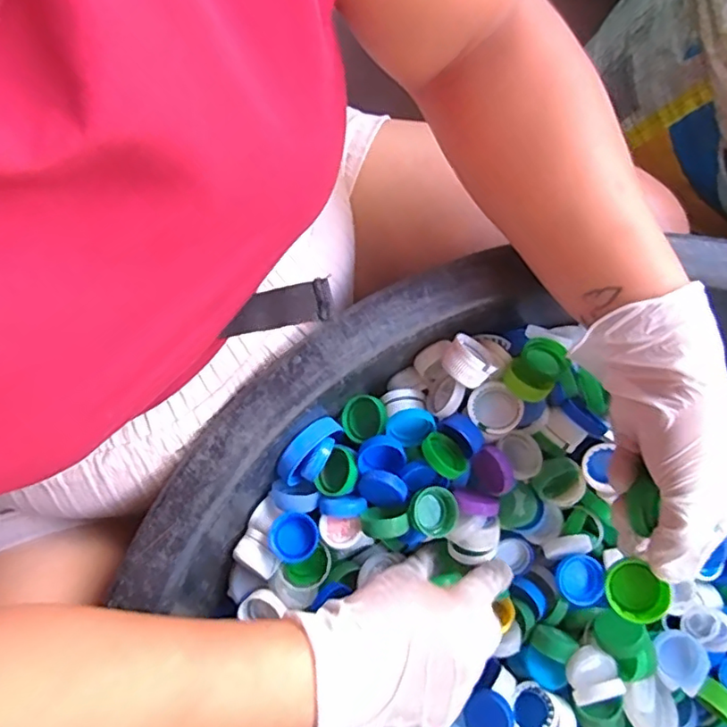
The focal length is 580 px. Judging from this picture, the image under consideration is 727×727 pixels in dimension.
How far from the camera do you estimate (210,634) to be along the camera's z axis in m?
0.28

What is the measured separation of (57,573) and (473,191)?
0.35 meters

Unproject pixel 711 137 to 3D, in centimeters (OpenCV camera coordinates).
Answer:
(33.7, -21.9, 55.9)

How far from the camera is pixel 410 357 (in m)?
0.38

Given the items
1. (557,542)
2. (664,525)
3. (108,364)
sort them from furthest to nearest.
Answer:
(557,542) → (664,525) → (108,364)

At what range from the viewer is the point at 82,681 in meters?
0.25

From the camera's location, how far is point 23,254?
0.604 feet

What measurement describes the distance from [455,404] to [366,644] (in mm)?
147

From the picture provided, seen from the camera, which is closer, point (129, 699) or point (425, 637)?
point (129, 699)

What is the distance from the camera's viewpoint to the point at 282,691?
0.27m

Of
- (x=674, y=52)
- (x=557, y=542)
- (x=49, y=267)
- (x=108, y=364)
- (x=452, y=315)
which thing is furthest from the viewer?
(x=674, y=52)

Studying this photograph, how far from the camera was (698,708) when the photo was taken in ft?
1.33

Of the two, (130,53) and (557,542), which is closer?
(130,53)

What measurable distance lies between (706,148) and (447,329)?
39.8 centimetres

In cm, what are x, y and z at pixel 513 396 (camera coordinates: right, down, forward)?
(9.6, 2.1, 36.7)

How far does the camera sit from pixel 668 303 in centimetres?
28.2

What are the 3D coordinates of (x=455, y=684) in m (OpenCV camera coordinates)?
(0.048, 0.166, 0.299)

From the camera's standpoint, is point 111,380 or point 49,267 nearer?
point 49,267

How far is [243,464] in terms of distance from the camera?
331mm

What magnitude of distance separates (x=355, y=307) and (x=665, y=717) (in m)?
0.34

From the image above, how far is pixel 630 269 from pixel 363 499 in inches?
8.17

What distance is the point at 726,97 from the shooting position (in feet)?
1.59

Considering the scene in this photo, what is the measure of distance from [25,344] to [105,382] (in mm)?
42
